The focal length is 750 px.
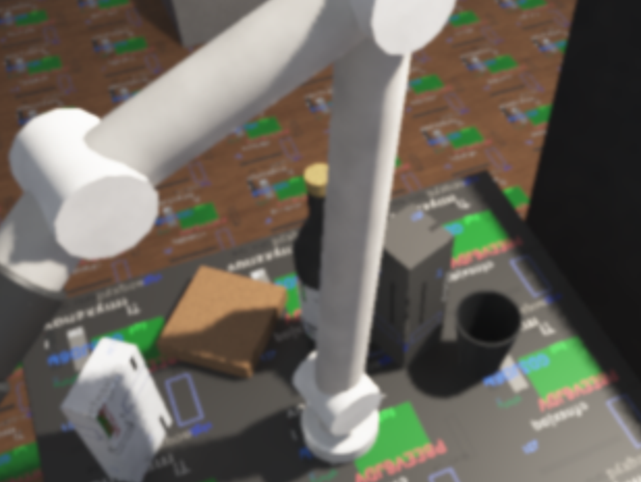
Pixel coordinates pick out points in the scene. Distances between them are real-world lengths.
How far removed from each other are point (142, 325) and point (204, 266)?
114mm

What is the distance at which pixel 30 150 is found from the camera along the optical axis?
523 mm

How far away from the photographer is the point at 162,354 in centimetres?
101.3

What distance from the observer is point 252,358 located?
972mm

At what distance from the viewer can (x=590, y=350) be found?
3.205 ft

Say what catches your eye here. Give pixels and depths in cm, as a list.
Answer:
- cup (486, 325): 97.0 cm
- box (117, 410): 80.8 cm

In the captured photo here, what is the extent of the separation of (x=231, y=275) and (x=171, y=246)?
1.138 meters

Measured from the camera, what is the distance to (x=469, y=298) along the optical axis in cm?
93.1

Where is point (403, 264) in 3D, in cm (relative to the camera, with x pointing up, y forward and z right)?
(-2.6, 82.2, 9.1)

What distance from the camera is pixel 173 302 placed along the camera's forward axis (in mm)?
1071

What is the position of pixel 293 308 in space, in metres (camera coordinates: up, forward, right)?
(-0.094, 1.052, -0.037)

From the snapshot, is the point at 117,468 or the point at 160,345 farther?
the point at 160,345

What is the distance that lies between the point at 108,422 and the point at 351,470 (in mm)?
285

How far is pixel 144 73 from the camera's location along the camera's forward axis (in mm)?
2668

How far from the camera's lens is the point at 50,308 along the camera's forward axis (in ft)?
1.737

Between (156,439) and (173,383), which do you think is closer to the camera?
(156,439)

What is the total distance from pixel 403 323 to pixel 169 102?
0.480m
